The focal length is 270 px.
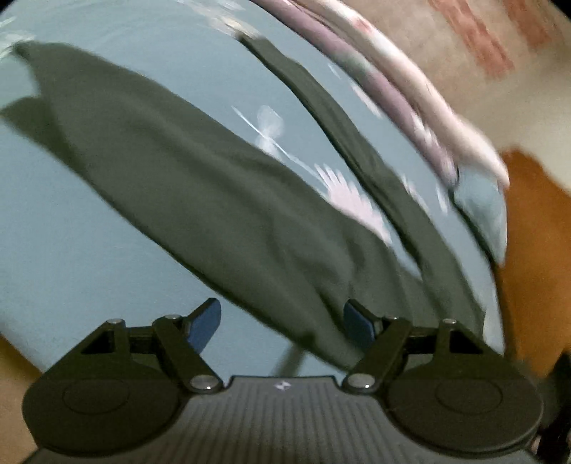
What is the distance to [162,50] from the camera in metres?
0.226

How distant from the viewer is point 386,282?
0.879 feet

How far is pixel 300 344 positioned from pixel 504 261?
119.5 centimetres

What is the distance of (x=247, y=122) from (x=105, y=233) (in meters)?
0.184

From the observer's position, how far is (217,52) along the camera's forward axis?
0.295 meters

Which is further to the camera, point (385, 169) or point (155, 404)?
point (385, 169)

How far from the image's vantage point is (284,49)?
48.3 centimetres

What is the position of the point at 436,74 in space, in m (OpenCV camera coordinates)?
(1.337, -1.442, 1.704)

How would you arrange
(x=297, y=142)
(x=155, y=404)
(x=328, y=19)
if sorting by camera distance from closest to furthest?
1. (x=155, y=404)
2. (x=297, y=142)
3. (x=328, y=19)

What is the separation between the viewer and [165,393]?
53mm

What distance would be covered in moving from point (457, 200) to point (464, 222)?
11.7 cm

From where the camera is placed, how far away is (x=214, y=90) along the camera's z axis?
0.247m

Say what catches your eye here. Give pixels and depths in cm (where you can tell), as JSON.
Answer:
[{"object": "wooden headboard", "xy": [532, 257]}, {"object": "teal pillow", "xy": [485, 214], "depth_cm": 81.1}, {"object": "trousers", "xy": [214, 200], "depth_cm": 18.2}]

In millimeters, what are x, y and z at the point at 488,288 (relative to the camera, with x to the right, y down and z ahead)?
(756, 177, 755)

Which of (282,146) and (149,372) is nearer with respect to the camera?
(149,372)

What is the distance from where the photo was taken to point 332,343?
18.8 cm

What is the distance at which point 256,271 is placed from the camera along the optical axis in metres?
0.178

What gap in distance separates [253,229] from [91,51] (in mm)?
247
